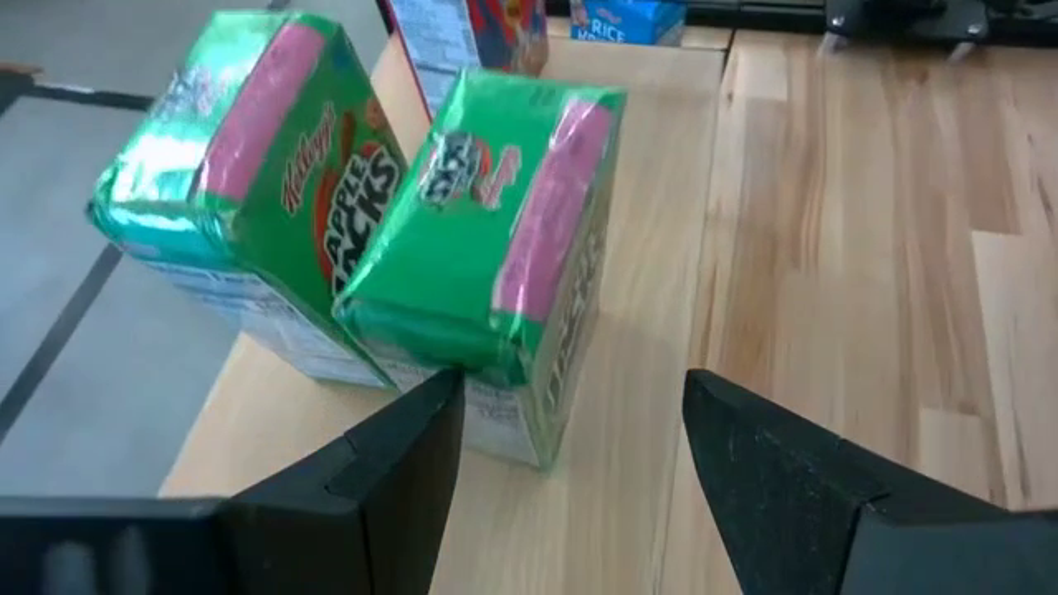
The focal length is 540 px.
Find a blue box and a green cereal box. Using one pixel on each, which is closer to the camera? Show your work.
Blue box: at (648, 30), depth ≈ 35.7 cm
Green cereal box: at (252, 179), depth ≈ 12.4 cm
Compare the depths: 12.4 < 35.7
Answer: green cereal box
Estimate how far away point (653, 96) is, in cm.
28.4
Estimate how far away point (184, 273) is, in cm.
13.6
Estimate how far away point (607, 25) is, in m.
0.38
